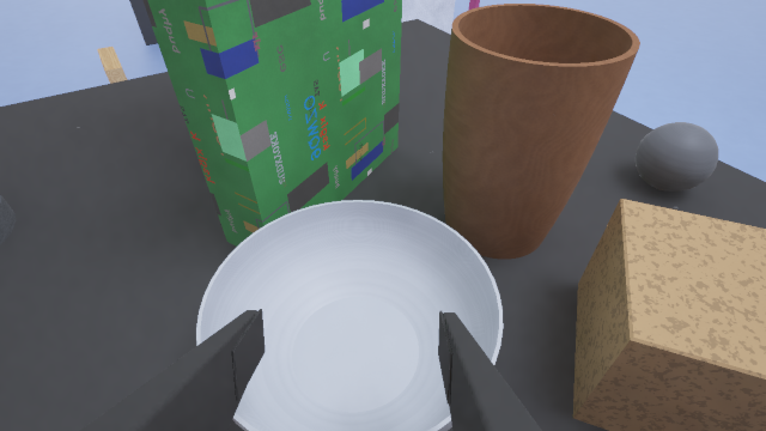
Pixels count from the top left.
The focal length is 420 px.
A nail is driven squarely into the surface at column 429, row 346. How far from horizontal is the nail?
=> 60°
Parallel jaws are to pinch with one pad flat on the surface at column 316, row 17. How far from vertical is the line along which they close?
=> 90°
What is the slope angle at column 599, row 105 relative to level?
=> 89°
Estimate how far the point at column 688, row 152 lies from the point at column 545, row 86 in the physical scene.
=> 147 mm
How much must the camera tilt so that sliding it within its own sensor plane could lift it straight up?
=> 42°
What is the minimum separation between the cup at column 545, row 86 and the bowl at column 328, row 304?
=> 23 mm
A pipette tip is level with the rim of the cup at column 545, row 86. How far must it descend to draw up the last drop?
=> 106 mm
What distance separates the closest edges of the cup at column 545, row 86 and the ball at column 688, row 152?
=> 68 mm
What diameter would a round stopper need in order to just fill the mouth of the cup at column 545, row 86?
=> 69 mm
